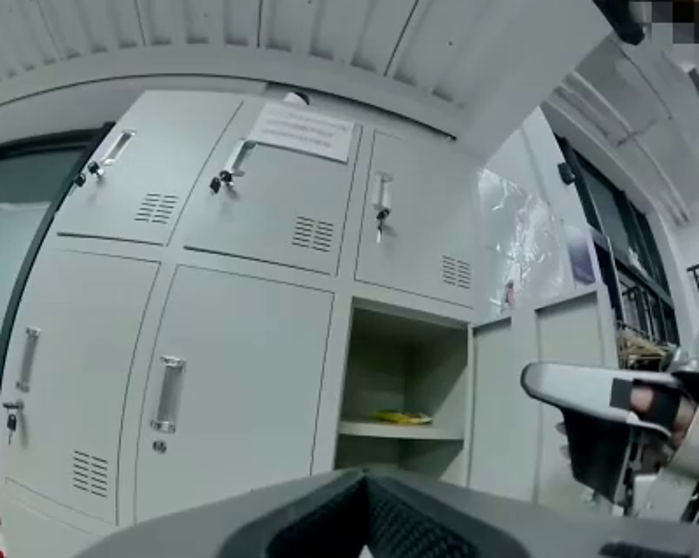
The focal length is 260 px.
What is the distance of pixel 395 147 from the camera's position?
64.0 cm

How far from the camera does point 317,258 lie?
464mm

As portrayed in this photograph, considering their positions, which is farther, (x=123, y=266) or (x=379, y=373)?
(x=379, y=373)

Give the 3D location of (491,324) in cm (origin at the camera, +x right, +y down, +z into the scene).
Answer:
(26.3, 7.6, 44.7)

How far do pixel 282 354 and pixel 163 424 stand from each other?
0.680ft

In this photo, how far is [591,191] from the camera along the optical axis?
2.684m

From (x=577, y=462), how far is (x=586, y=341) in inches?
8.10

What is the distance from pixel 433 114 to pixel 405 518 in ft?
5.880

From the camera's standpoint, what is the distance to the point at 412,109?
1.444 m

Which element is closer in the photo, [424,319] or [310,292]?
[310,292]

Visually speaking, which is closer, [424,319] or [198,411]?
[198,411]

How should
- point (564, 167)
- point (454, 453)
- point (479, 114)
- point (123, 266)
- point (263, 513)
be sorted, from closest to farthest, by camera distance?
point (263, 513) → point (123, 266) → point (454, 453) → point (479, 114) → point (564, 167)

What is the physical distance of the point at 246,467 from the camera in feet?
0.977

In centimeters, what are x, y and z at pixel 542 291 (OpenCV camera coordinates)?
(56.9, 1.1, 68.2)

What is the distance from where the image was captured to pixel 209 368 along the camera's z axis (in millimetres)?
349

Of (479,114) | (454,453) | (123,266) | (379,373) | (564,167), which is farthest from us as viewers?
(564,167)

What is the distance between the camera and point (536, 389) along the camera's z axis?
0.490 ft

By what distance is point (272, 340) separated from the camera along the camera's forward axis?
1.271 feet

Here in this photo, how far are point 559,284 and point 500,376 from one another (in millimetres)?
558

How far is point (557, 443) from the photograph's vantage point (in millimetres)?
248

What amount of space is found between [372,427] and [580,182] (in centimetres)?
389.2

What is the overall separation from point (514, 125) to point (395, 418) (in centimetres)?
163.4

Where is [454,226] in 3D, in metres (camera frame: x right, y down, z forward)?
(0.232, -0.124, 0.578)
